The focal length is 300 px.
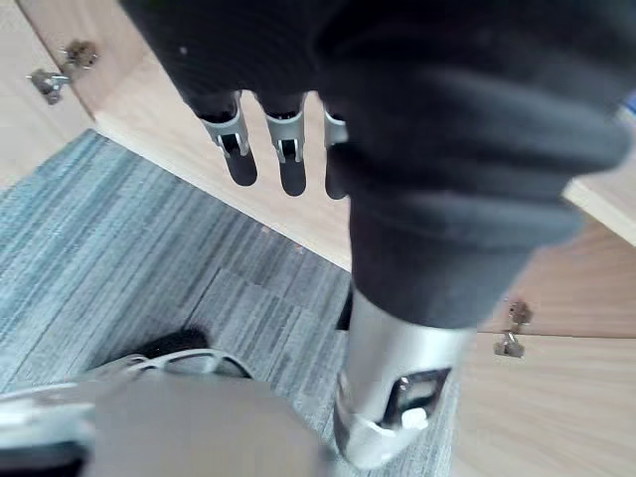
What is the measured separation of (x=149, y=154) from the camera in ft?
1.83

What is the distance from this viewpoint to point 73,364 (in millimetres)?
486

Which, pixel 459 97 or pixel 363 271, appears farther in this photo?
pixel 363 271

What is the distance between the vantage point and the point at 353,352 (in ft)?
0.30

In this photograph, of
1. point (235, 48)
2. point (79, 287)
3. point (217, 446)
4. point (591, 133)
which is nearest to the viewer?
point (591, 133)

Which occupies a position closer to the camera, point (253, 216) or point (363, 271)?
point (363, 271)

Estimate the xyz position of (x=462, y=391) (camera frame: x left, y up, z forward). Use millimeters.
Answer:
(-273, -288, 605)

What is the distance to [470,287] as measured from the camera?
6.4 cm

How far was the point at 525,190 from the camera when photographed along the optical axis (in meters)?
0.05

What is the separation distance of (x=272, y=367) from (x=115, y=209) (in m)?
0.41

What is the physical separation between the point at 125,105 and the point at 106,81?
41mm

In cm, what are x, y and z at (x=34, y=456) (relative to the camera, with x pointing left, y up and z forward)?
(16.3, -11.7, 16.3)

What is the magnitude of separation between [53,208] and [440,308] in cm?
68.2

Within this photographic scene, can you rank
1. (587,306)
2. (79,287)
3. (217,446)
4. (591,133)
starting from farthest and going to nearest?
(79,287) > (587,306) > (217,446) > (591,133)

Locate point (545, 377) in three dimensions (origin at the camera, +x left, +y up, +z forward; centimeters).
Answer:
(-33.7, -20.0, 46.4)

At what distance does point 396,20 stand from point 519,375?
60.7 cm

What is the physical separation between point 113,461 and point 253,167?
0.17 metres

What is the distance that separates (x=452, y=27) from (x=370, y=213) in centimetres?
3.2

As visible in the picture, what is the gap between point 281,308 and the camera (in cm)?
59.8

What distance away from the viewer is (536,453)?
1.435ft

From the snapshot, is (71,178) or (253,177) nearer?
(253,177)

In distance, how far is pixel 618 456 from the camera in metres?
0.35

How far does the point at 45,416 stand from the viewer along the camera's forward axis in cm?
18.0
